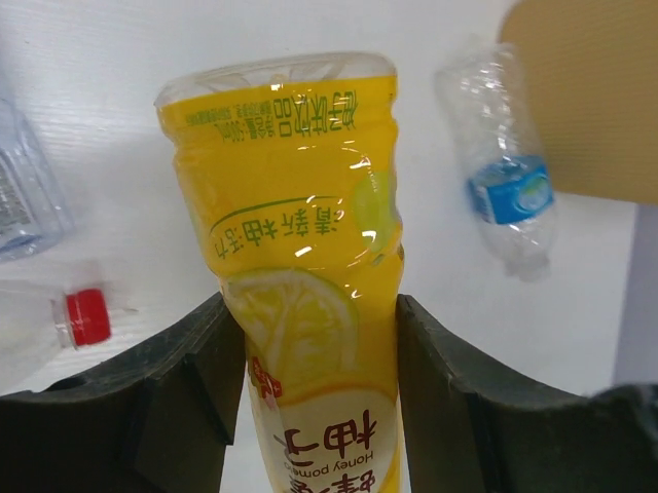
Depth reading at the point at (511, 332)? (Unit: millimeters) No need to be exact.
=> 481 millimeters
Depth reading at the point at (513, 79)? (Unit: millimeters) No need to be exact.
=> 362 millimeters
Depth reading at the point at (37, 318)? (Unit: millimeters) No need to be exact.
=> 270 millimeters
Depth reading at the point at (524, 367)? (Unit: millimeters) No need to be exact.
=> 501 millimeters
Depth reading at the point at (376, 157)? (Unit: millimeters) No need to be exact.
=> 112 millimeters
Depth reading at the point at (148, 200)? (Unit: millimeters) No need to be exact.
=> 290 millimeters
